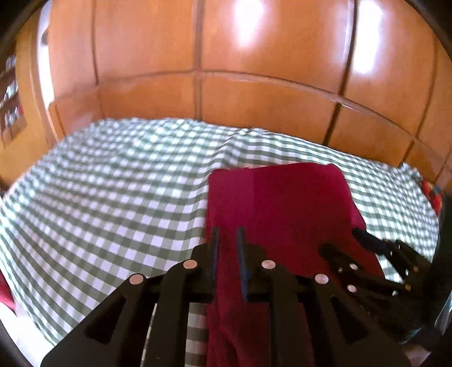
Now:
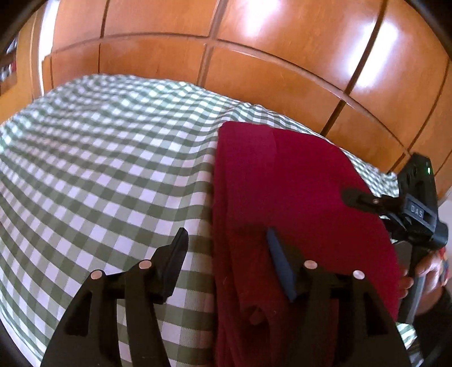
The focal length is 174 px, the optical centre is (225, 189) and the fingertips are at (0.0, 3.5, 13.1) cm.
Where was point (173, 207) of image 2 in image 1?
[176, 249]
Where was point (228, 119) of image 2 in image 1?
[220, 159]
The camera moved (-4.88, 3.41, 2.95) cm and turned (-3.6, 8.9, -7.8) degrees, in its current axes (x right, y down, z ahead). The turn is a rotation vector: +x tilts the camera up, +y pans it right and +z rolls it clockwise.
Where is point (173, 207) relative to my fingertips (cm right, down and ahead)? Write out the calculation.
In image 1: (176, 249)
Lens distortion: too large to triangulate
Depth by eye ≈ 16.4 cm
Right of the camera ≈ -5.1 cm
Down from the camera ≈ 1.7 cm
Offset = (right, down, depth) - fingertips = (-5.1, 1.7, 16.4) - (0.0, 3.5, 13.1) = (-5.1, -1.8, 3.3) cm
If I closed now, would that point be between the fingertips? no
